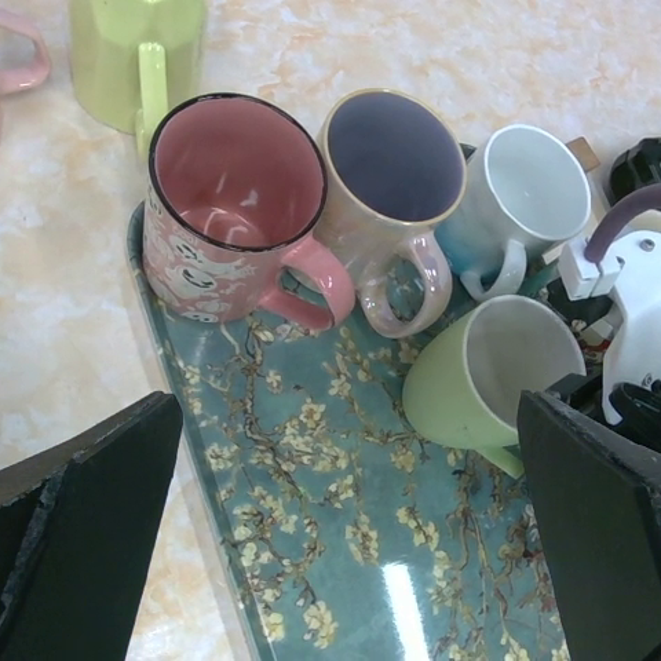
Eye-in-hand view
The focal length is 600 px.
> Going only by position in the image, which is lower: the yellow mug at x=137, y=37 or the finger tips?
The finger tips.
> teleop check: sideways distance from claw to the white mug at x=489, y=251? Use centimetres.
9.7 centimetres to the right.
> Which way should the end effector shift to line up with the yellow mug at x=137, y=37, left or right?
Left.
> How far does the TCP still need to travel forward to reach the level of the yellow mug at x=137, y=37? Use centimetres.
25.6 centimetres.
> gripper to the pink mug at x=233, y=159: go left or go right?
Left.
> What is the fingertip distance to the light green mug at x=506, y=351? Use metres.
0.250 metres.
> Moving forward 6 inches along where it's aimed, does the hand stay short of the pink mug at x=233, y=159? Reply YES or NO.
YES.
